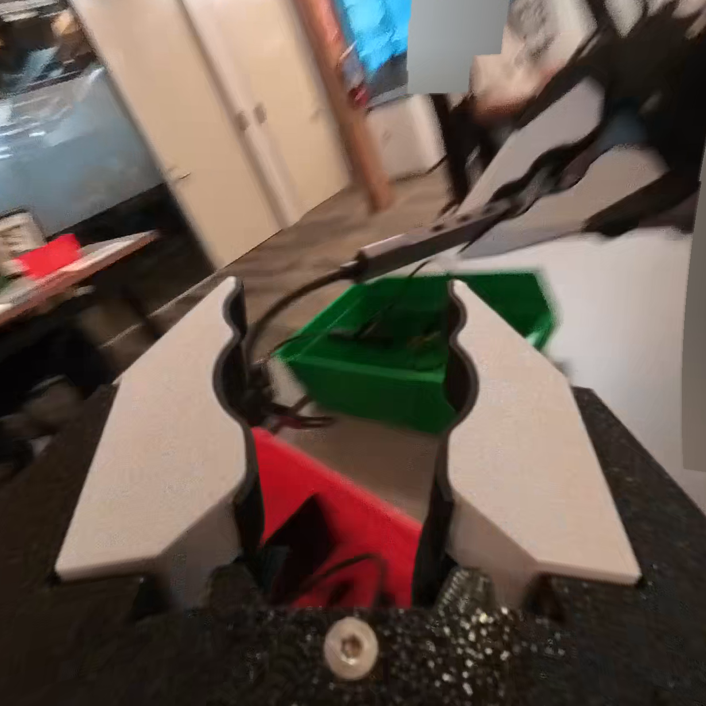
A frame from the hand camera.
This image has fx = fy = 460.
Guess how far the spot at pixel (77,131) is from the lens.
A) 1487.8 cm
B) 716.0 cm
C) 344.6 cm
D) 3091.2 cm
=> C
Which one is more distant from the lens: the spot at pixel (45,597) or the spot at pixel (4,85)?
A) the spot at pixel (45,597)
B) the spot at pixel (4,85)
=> B
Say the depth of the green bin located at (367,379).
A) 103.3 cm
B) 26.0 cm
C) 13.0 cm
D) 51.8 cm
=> D
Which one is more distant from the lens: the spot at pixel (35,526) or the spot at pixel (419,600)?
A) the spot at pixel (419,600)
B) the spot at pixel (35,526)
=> A
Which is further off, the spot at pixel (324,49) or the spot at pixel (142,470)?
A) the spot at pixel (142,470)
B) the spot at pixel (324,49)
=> B
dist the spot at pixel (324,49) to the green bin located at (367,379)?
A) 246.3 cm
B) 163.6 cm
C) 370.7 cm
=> C
